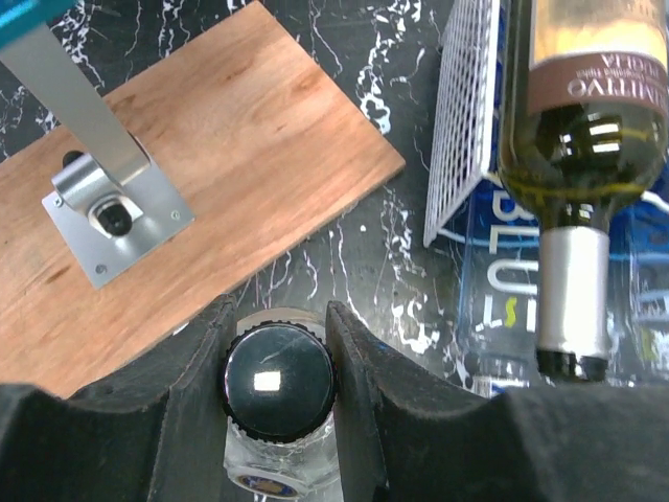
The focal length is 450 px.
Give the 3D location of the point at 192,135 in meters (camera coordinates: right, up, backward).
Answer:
(-0.125, 0.102, -0.389)

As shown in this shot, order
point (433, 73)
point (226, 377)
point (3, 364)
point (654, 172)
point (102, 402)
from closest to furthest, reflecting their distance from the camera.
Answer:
point (102, 402) → point (226, 377) → point (654, 172) → point (3, 364) → point (433, 73)

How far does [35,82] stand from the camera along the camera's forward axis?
0.220m

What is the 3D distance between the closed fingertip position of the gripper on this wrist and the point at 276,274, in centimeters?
22.5

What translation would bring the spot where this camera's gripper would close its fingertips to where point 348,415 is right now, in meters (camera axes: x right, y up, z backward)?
(0.021, -0.017, 0.048)

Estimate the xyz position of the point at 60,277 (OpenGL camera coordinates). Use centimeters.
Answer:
(-22.7, -2.2, -35.0)

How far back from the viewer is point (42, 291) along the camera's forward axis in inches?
13.63

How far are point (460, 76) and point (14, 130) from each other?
0.400 metres

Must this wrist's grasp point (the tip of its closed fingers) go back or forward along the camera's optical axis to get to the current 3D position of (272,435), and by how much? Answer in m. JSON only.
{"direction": "back", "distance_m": 0.045}

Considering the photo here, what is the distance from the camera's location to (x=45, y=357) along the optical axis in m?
0.332

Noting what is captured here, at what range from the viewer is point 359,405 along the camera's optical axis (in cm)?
8.8

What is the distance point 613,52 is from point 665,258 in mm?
156

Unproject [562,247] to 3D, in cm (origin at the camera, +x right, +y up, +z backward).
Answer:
(10.6, 0.2, -22.2)

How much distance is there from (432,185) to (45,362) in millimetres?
339

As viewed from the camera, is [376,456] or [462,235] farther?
[462,235]

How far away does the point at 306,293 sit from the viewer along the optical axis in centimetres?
36.8

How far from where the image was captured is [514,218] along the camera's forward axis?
31.1 cm

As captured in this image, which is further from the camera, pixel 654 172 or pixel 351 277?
pixel 351 277

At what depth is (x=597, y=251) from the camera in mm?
219

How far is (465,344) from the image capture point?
0.302 metres

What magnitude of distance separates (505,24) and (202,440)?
27.3cm

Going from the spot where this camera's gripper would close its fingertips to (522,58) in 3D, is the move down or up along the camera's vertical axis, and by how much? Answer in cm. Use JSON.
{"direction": "up", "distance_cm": 11.8}

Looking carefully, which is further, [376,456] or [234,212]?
[234,212]

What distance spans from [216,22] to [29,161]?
222 mm

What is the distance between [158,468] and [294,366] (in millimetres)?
49

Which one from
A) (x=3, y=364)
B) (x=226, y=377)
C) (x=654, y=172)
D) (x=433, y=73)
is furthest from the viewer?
(x=433, y=73)

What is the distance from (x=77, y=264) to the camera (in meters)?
0.354
